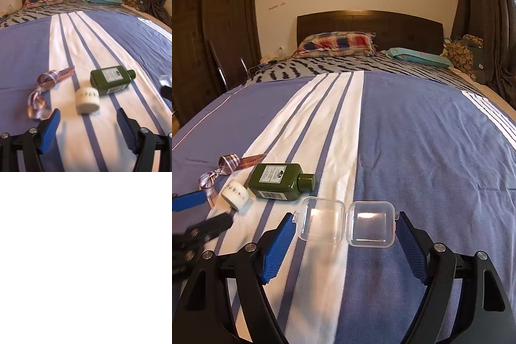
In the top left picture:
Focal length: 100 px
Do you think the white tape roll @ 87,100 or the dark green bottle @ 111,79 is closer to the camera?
The white tape roll.
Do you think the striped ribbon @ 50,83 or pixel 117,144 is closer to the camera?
Pixel 117,144.
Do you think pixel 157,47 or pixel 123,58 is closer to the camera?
Pixel 123,58.
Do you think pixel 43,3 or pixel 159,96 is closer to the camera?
Pixel 159,96.
